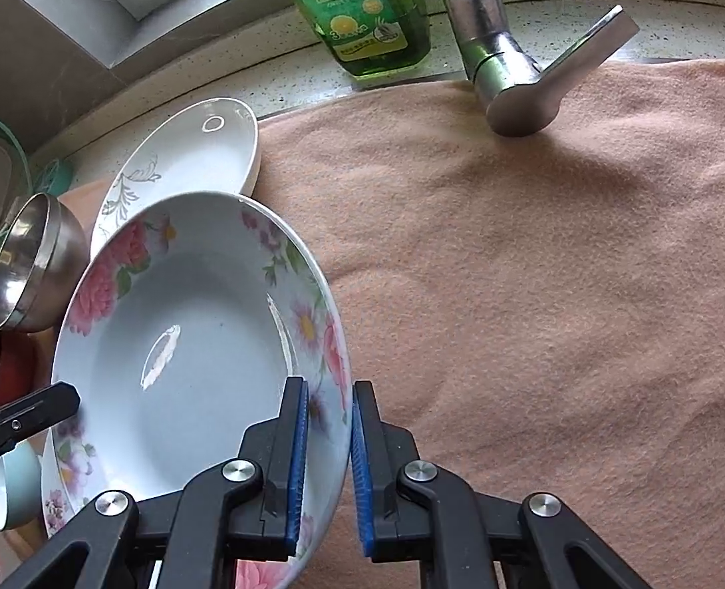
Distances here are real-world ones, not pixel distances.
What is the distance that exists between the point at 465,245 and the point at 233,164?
191 mm

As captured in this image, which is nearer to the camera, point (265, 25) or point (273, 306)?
point (273, 306)

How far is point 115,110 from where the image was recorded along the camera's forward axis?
45.9 cm

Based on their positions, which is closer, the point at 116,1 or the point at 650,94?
the point at 650,94

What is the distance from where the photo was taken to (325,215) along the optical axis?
24.4 cm

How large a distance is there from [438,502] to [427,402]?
120 mm

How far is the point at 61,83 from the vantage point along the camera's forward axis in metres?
0.41

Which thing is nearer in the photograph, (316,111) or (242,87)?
(316,111)

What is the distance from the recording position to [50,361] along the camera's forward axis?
0.32m

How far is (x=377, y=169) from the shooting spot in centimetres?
24.3

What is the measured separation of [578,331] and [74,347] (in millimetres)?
252

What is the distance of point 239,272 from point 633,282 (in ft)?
0.59

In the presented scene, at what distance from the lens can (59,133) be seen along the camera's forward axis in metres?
0.51

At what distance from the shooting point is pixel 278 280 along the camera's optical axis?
14.2 centimetres

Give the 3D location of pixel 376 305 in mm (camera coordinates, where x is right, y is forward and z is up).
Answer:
(7, 212, -6)

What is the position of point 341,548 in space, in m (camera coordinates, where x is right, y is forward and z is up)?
(-0.008, 0.178, -0.128)

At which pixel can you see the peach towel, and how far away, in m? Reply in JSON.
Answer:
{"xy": [586, 299], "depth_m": 0.172}

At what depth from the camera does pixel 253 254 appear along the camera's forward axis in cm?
14.9
